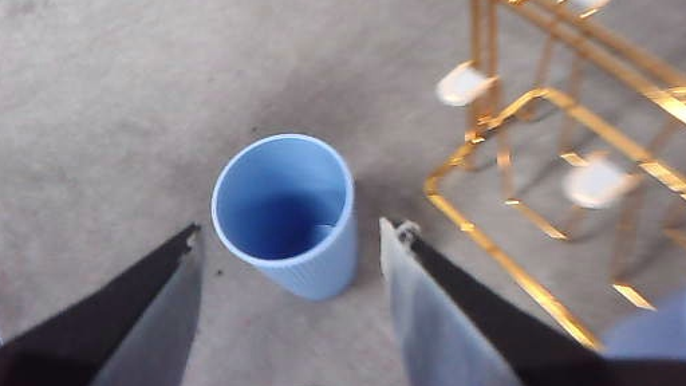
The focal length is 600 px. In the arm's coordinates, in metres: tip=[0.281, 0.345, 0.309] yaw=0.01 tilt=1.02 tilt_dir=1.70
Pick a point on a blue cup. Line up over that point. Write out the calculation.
Blue cup: pixel (283, 196)
Where the gripper would land: below the image
Error right in the image ~ -0.056 m
Error up in the image ~ 0.147 m
Image right, in the arm's axes = (cos(yaw), sin(yaw)) = (cos(0.01), sin(0.01)) = (1.000, 0.010)
Image up, in the arm's axes = (-sin(yaw), cos(yaw)) = (-0.010, 1.000)
Move = error right * image right + error up * image up = -0.056 * (1.000, 0.010) + 0.147 * (-0.010, 1.000) = (-0.057, 0.146) m
New position = tip + move = (0.281, 0.345) + (-0.057, 0.146) = (0.224, 0.491) m
Distance to move = sqrt((-0.057)**2 + 0.146**2) = 0.157 m
Lined up before moving (within 0.02 m)? 0.157 >= 0.02, so no
